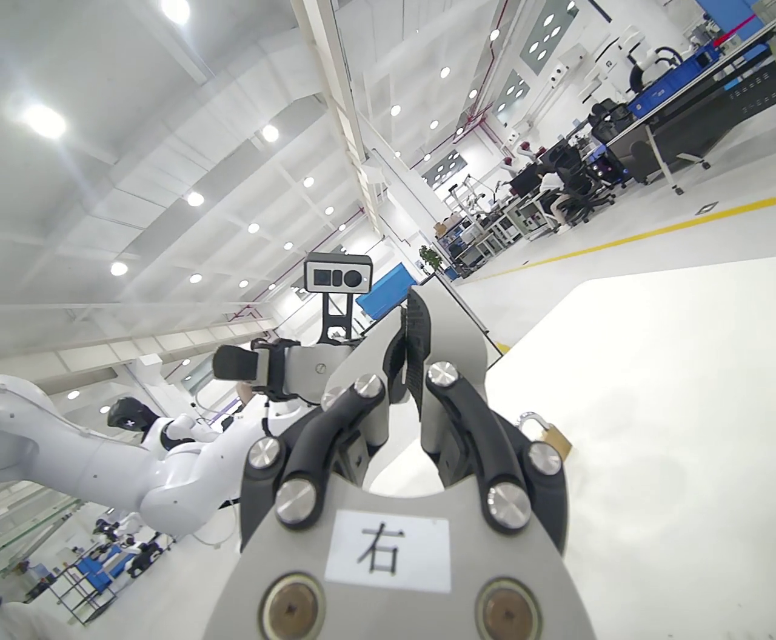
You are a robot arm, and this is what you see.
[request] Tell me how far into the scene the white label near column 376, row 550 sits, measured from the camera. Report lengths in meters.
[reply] 0.052 m or so.
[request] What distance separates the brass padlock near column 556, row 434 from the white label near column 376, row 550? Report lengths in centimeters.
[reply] Just about 30.1 cm.
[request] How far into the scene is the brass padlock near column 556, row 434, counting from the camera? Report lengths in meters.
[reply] I'd say 0.283 m.
